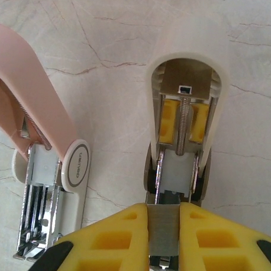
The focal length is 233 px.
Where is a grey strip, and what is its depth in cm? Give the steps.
Pixel: (164, 235)
Edge pixels: (163, 204), (163, 256)
Size in pixels = 256 - 204 = 52 px
Physical size ≈ 2.0 cm
Distance = focal length · physical size / size in pixels = 233 · 2.0 / 52 = 9.0 cm
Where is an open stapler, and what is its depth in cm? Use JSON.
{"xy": [49, 182], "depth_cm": 10.8}
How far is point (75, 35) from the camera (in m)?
0.132
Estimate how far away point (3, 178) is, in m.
0.133
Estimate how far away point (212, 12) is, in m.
0.123
